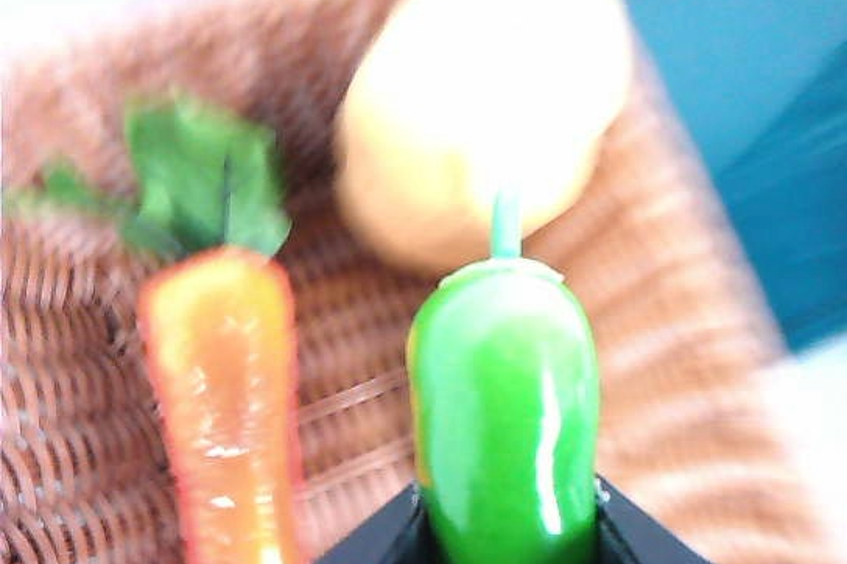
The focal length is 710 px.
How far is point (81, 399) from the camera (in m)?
0.210
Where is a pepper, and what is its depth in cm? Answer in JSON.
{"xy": [506, 449], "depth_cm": 10.1}
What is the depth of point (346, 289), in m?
0.247
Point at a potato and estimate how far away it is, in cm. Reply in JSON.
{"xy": [475, 111], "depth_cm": 17.8}
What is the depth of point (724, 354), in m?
0.201
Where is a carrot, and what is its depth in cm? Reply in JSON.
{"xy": [226, 408], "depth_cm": 20.0}
